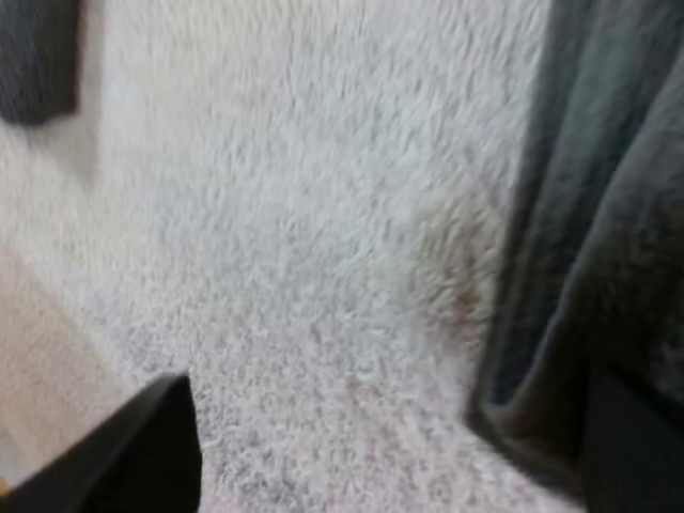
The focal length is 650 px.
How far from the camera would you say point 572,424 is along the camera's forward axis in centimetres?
12.3

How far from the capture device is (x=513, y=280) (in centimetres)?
13.0

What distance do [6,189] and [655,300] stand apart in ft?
1.046

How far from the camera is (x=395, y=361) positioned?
0.538 feet

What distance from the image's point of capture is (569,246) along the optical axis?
0.120m

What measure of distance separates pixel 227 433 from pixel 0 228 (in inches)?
8.08

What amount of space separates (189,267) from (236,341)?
0.033 metres

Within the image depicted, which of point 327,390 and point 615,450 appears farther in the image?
point 327,390

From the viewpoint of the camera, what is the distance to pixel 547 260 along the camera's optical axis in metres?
0.122

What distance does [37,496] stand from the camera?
70 mm

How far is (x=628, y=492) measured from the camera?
0.096m

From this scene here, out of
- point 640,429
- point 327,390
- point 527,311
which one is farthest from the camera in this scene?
point 327,390

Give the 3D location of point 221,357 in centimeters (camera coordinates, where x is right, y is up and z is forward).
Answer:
(-4.2, -3.0, 21.6)

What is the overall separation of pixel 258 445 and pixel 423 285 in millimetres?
89

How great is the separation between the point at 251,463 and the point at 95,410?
0.113 metres

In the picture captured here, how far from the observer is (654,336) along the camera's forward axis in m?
0.111

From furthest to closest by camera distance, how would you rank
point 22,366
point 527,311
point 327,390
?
point 22,366 > point 327,390 > point 527,311

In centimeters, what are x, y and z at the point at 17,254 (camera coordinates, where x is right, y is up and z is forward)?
(-16.9, 0.6, 33.4)

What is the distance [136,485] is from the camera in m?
0.083

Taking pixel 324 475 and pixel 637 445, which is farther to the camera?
pixel 324 475

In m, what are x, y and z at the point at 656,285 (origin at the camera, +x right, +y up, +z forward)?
(0.051, -0.003, 0.109)

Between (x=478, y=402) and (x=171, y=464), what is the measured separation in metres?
0.074

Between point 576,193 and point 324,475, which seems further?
point 324,475
